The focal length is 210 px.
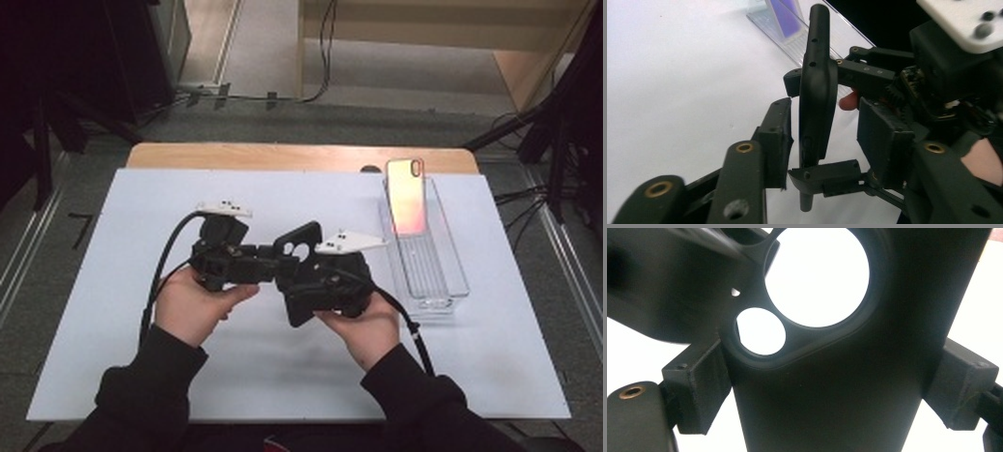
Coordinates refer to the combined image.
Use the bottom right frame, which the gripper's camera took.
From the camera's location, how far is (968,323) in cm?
24.4

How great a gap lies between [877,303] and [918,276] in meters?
0.014

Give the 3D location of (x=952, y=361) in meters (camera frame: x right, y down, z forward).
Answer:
(0.050, 0.007, 0.071)

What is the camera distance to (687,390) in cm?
6.5

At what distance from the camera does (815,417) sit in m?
0.085

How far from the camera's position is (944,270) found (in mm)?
61

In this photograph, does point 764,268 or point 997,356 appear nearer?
point 764,268

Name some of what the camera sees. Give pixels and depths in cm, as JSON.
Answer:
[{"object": "case", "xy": [830, 418], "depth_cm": 8.5}]

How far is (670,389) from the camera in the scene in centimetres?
6.5

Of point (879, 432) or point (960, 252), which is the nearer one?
point (960, 252)

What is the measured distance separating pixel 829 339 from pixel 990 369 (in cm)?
5.0

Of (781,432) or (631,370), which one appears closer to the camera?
(781,432)

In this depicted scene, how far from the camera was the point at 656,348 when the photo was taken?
0.302 m

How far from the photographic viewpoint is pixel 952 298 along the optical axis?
64 millimetres

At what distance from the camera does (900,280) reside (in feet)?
0.203

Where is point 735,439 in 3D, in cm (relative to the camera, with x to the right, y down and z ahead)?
(-6.6, 9.6, 20.0)

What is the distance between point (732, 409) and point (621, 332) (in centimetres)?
26.3

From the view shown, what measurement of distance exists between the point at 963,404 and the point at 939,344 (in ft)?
0.070
